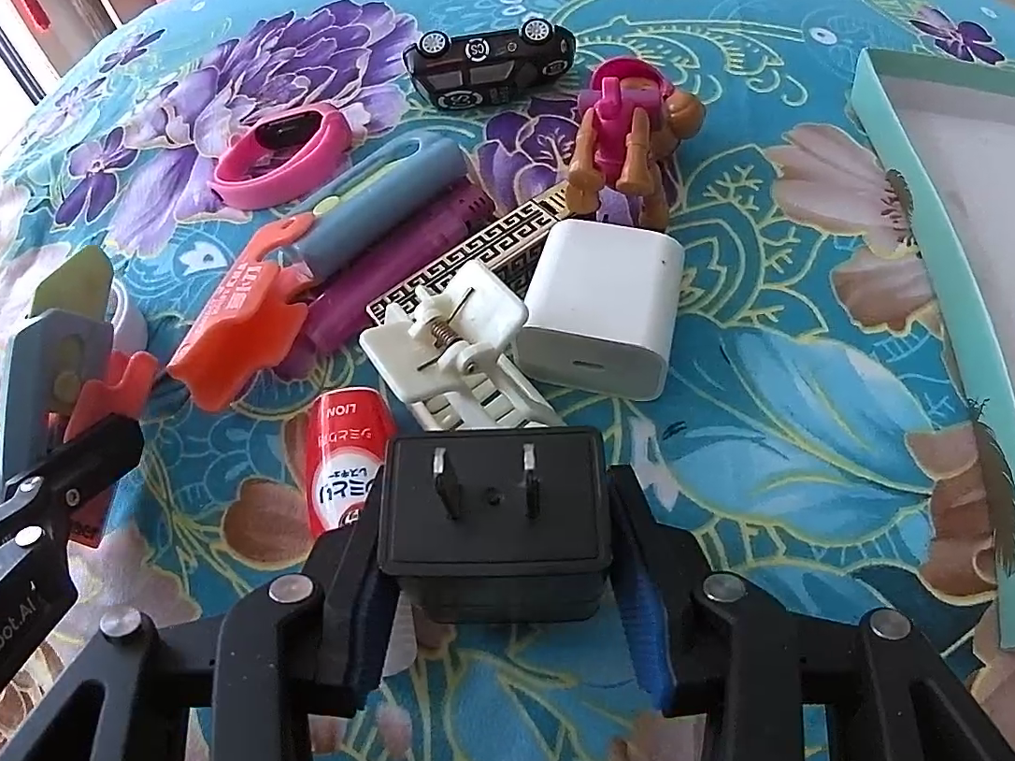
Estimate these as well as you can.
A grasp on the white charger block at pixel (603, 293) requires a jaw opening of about 4 cm.
